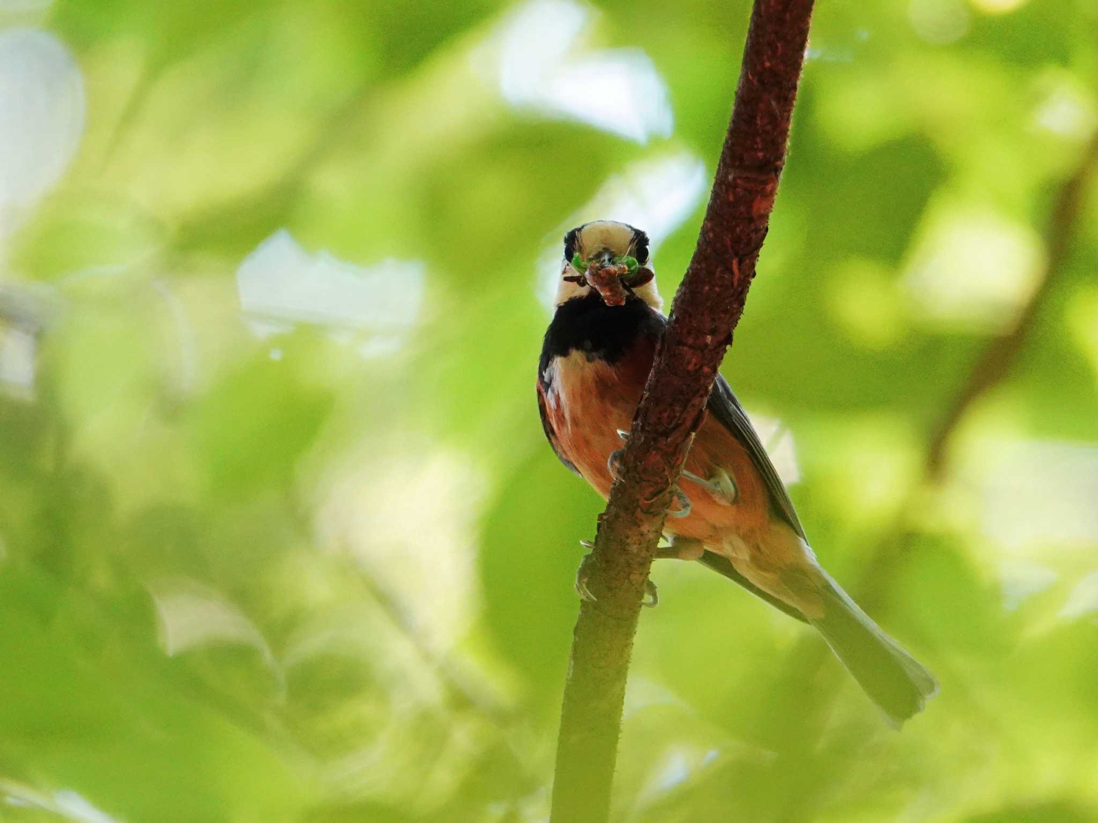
Quick check: width of the bird at pixel 713,471? In mm, please. -> 51 mm
How far off is the bird at pixel 713,471 from whoever took this picture? In mm, please. -> 373 mm
